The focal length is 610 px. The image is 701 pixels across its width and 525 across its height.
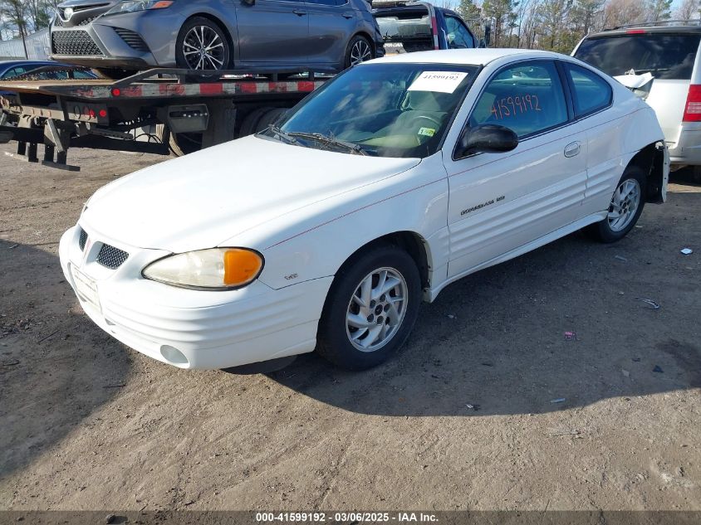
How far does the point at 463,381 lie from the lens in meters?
3.37

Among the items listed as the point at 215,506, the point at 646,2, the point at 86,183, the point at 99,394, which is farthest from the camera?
the point at 646,2

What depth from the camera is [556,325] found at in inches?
158

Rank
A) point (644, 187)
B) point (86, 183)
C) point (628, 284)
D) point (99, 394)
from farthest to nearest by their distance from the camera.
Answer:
point (86, 183)
point (644, 187)
point (628, 284)
point (99, 394)

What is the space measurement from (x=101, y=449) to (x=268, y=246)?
4.09 ft

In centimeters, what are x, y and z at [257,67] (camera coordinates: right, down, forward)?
(-111, -231, 721)

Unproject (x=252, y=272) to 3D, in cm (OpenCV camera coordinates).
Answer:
(-45, 5, 277)

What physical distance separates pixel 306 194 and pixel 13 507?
1896mm

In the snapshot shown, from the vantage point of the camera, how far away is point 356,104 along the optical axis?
13.6 ft

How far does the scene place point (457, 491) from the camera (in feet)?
8.43

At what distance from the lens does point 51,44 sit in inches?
268

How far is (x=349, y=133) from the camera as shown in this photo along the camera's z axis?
3912 millimetres

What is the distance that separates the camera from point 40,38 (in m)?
43.7

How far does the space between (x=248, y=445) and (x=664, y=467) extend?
1.89 m

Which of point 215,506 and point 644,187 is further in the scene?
point 644,187

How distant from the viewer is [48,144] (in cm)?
594

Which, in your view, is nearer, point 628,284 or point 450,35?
point 628,284

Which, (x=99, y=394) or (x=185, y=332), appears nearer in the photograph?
(x=185, y=332)

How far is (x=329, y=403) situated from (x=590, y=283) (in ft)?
8.28

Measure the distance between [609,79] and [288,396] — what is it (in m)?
3.82

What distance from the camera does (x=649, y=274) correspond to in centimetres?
488

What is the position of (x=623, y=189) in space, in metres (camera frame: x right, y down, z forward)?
(2.38, -0.64, 5.31)

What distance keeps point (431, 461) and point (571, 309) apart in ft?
6.51
